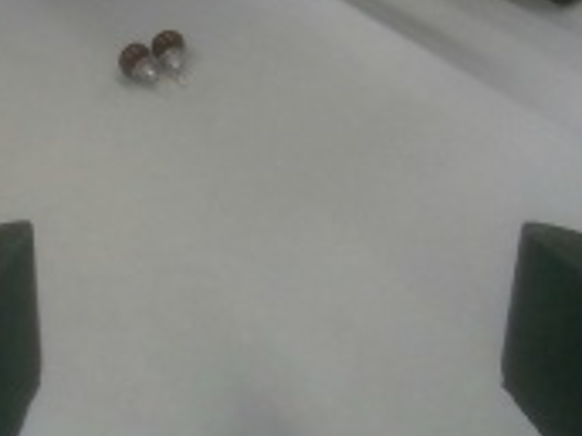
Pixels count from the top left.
[request] camera to the point at [109, 150] distance pls
(Unit: cm) Number only.
[reply] 21.8
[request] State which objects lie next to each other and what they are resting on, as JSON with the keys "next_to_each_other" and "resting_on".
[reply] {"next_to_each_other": ["small brown item with a clear tip", "small brown item with a clear tip"], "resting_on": "pale surface"}
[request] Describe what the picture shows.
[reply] Two small brown, rounded items with clear, shiny tips lie side by side on a pale surface, with dark gripper fingers at the left and right edges.
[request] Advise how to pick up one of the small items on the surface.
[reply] Pinch it gently by its rounded end.
[request] What's the depth to the beads at [153, 59]? (Unit: cm) Number only.
[reply] 23.9
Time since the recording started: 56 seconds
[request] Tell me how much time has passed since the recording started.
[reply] 56 seconds have passed since the recording started.
[request] Let me check the distance from the point at [201, 194] to the beads at [153, 59]. (Unit: cm) Number only.
[reply] 5.9
[request] Need the camera-distance difference: the point at [468, 1] minus the point at [455, 143]. (Unit: cm) Number only.
[reply] 4.4
